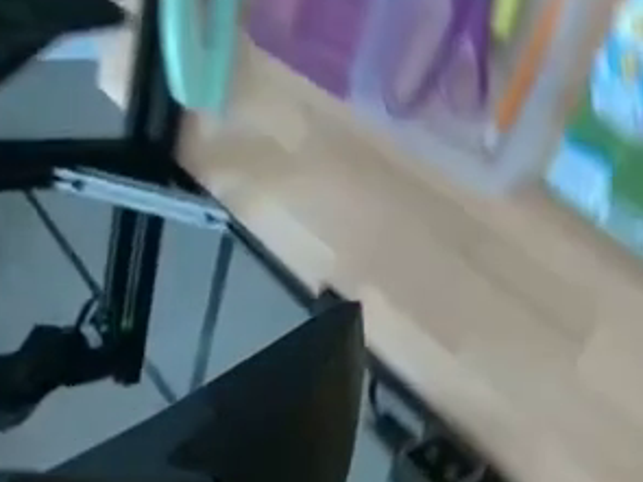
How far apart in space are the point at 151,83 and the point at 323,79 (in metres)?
0.274

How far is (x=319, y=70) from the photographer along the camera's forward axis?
488mm

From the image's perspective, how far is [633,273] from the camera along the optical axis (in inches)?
13.64

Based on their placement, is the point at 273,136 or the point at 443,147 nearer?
the point at 443,147

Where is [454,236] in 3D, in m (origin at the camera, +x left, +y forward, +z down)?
(-0.085, 0.444, -0.003)

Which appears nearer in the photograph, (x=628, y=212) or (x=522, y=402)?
(x=628, y=212)

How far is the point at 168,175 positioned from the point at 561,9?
450 millimetres

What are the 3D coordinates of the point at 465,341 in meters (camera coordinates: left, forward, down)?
(-0.093, 0.447, 0.064)

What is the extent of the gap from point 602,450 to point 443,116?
0.217 m

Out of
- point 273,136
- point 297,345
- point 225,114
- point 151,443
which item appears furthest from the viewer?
point 225,114

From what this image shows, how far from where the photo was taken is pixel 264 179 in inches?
23.82

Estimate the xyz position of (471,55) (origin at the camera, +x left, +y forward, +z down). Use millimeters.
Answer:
(-86, 392, -106)

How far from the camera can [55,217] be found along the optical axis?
129.10 inches

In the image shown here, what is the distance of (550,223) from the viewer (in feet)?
1.260

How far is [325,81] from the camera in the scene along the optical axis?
479 millimetres

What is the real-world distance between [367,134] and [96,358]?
448mm

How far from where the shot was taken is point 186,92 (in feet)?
2.038

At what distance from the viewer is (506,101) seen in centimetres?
39.2

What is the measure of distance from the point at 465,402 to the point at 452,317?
5.6 centimetres

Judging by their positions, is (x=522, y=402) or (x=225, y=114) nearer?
(x=522, y=402)

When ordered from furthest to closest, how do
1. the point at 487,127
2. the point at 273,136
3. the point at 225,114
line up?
the point at 225,114 > the point at 273,136 > the point at 487,127

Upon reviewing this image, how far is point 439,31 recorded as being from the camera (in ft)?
1.385
